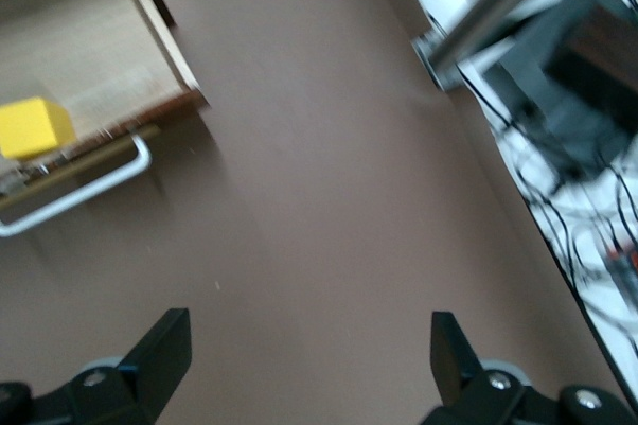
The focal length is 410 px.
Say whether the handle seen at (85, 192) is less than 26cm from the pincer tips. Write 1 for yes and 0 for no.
0

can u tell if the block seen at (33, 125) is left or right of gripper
I'd say left.

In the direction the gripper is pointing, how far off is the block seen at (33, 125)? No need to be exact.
21cm.

